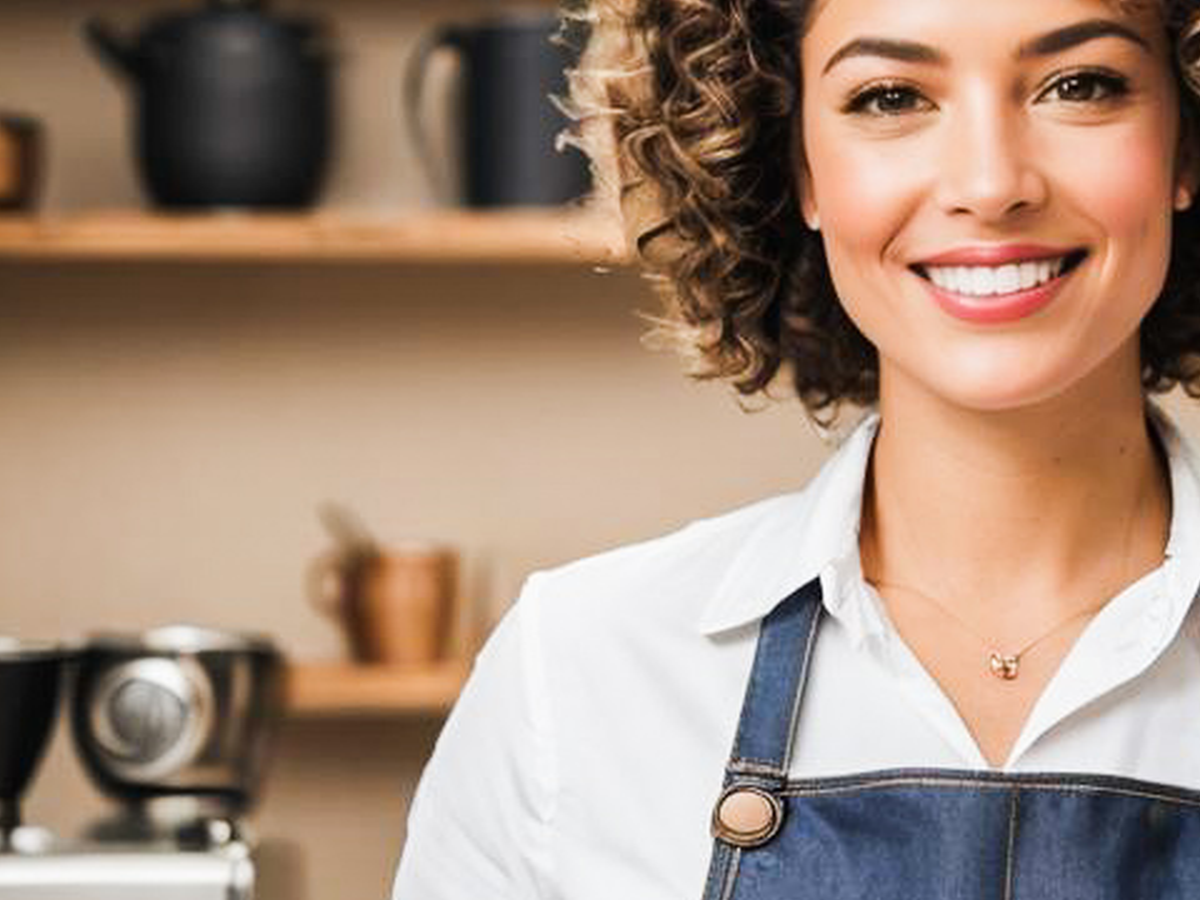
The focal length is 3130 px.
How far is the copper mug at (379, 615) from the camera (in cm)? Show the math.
Edges: (316, 600), (464, 600)
True size ≈ 12.7 cm
Size in the image = 464 - 316 = 148 px
Depth = focal length × true size / size in the image = 3130 × 12.7 / 148 = 268.6 cm
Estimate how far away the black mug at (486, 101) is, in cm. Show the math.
Edges: (498, 15), (498, 213)
True size ≈ 16.7 cm
Size in the image = 213 - 15 = 198 px
Depth = focal length × true size / size in the image = 3130 × 16.7 / 198 = 264.0 cm
